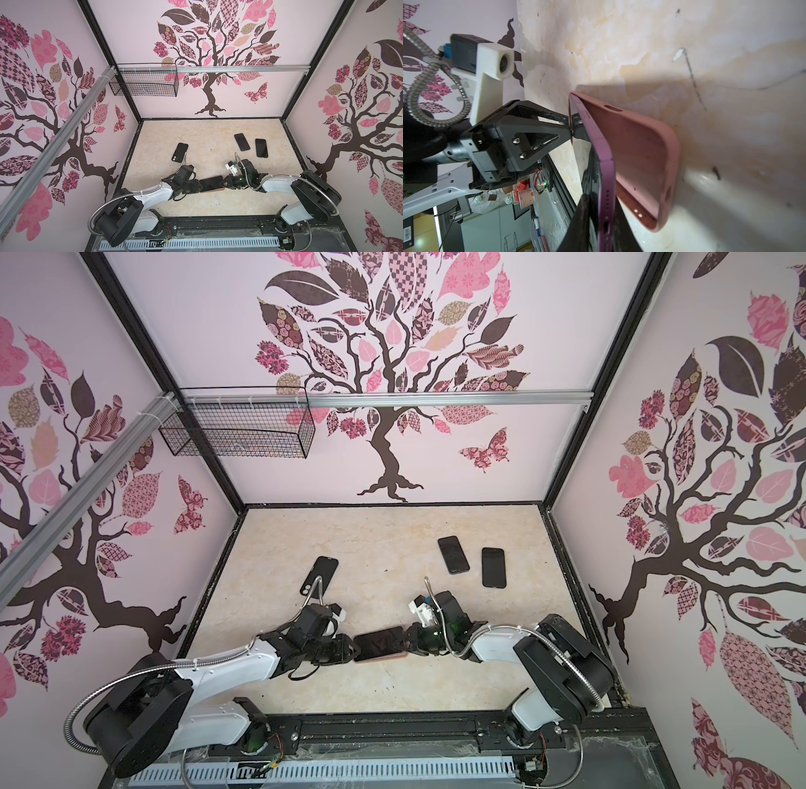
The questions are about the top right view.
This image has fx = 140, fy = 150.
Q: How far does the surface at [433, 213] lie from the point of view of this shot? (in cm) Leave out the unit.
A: 64.6
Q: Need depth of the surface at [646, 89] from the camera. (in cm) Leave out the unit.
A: 10.1
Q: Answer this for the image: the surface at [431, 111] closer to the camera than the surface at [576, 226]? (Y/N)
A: N
